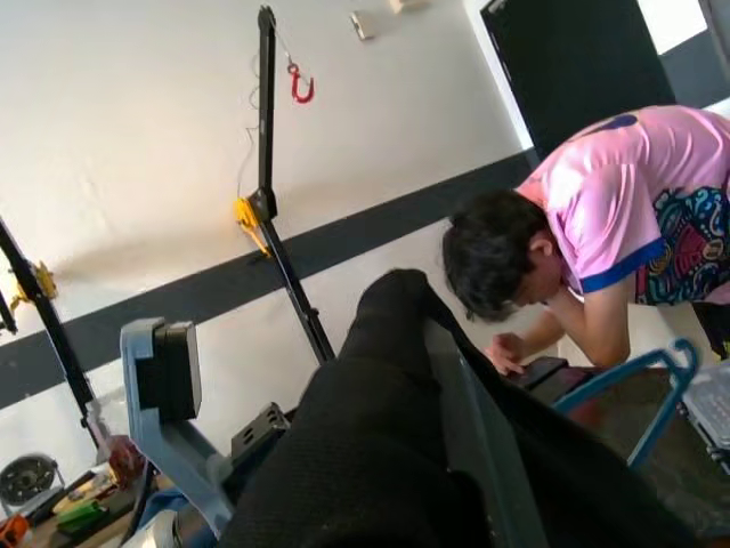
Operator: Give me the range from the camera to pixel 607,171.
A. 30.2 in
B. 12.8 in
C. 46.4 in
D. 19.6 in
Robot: A.
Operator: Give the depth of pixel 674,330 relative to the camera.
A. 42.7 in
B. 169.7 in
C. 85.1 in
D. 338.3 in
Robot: A.
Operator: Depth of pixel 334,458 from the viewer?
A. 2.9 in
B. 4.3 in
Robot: A.
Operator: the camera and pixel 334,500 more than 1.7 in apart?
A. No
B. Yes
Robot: B.
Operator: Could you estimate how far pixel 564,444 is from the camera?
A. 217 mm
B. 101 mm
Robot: B.
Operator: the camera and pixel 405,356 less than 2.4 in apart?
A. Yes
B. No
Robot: B.
